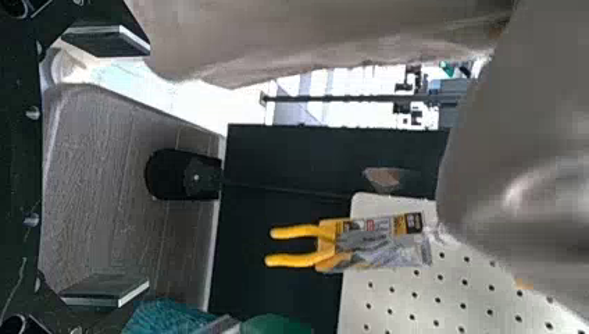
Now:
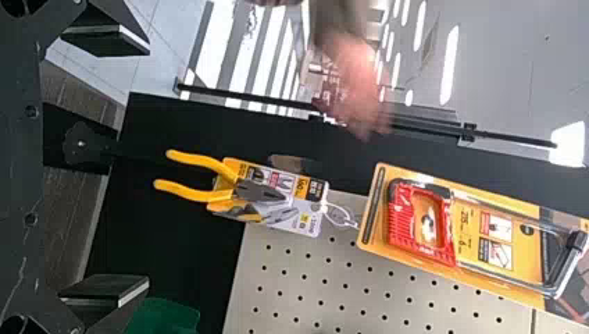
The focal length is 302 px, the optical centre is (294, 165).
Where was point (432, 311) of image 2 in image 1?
out of view
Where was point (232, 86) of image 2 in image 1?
[312, 88]
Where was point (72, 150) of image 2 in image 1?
[191, 184]
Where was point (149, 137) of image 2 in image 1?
[248, 162]
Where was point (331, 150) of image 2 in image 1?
[430, 158]
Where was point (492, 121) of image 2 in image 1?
out of view
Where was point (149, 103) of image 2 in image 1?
[246, 133]
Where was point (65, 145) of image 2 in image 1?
[185, 181]
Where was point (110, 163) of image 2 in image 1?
[219, 189]
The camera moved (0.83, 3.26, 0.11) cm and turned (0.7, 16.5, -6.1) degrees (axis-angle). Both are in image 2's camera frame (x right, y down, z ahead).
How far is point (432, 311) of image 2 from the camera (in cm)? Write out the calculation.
Match in image 1: out of view, so can't triangulate
Depth ≈ 39.7 cm
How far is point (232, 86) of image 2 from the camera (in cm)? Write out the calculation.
Match in image 1: (312, 88)
Lens distortion: small
Without the rotation = (312, 88) rotated by (-0.7, -16.5, 6.1) degrees = (232, 88)
Parallax in y = 88 − 86 = 2 px, too small to triangulate
Depth ≈ 279.3 cm
